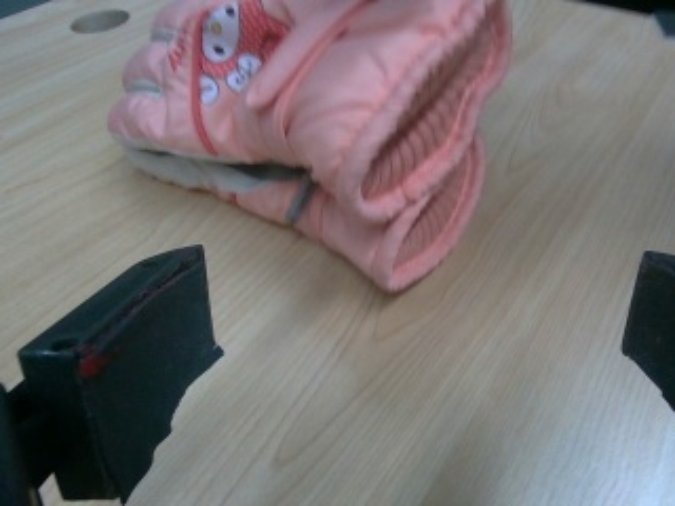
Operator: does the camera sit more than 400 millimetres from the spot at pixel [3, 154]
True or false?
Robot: False.
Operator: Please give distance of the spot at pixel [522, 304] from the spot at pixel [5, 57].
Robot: 434 millimetres.
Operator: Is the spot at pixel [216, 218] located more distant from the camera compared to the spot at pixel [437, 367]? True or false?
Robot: True.
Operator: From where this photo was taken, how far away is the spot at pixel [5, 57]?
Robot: 387 millimetres.
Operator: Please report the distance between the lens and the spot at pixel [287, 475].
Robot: 156 millimetres.
